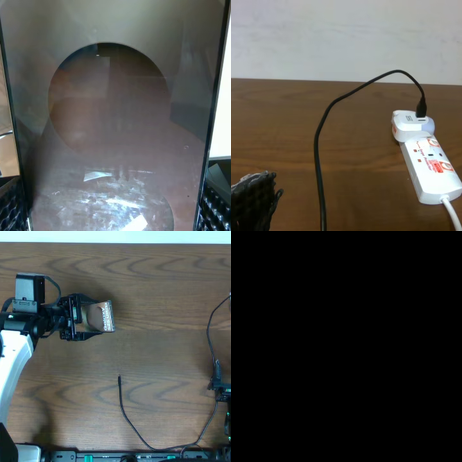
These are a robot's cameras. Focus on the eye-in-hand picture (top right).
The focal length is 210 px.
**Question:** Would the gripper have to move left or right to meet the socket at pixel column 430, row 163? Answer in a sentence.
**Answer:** In this image, the socket at pixel column 430, row 163 sits on the gripper's right.

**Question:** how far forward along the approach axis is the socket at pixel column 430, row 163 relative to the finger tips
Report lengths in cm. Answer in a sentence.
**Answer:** The remaining forward travel before the fingers are even with the socket at pixel column 430, row 163 is 17.6 centimeters.

